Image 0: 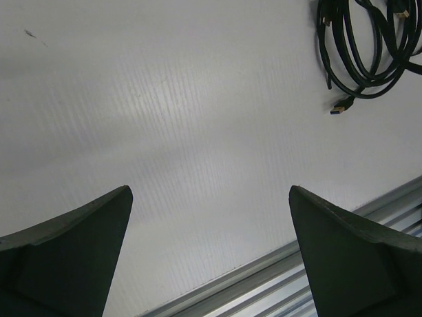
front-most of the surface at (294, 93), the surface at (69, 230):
the surface at (69, 230)
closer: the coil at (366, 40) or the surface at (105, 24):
the surface at (105, 24)
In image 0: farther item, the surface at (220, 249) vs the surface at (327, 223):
the surface at (220, 249)
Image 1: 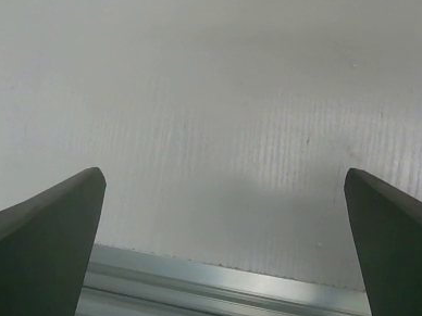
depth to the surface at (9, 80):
0.323 meters
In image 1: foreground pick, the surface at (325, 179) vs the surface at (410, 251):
the surface at (410, 251)
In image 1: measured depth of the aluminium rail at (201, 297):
0.283 meters
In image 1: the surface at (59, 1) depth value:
0.314 meters
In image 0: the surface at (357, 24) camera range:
0.313 meters
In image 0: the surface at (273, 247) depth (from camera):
0.326 meters
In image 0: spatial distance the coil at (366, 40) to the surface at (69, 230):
0.370 meters
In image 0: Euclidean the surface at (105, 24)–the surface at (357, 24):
0.278 meters
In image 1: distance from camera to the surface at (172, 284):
0.288 meters
